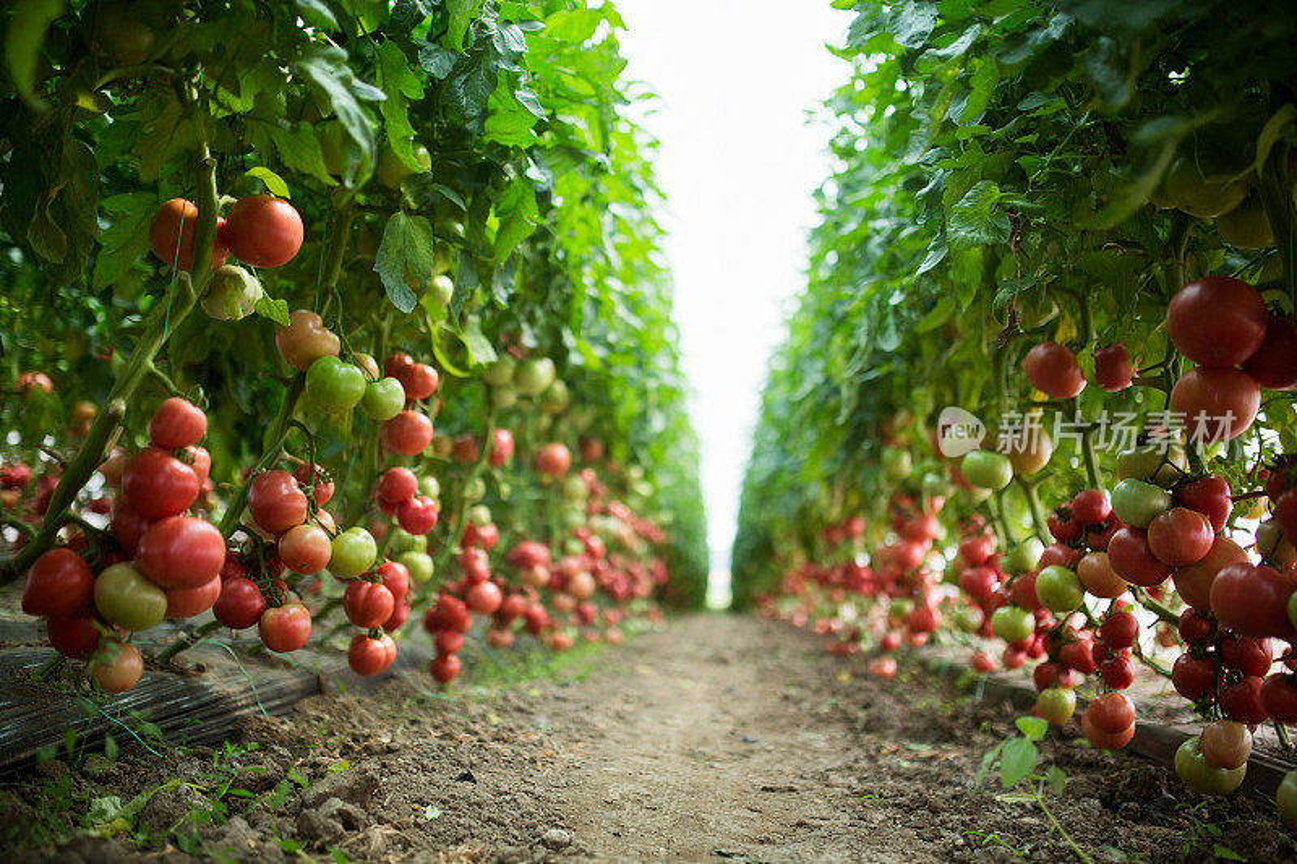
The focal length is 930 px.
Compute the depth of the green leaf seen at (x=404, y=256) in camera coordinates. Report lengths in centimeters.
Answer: Close to 82.3 centimeters.
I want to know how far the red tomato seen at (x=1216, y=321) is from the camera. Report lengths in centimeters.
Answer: About 65.1 centimeters from the camera.
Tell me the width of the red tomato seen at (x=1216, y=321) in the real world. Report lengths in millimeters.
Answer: About 72 millimeters, judging by the image.
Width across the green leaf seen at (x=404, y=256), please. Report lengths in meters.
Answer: Approximately 0.051 meters.
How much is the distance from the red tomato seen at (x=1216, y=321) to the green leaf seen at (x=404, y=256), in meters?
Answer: approx 0.643 meters
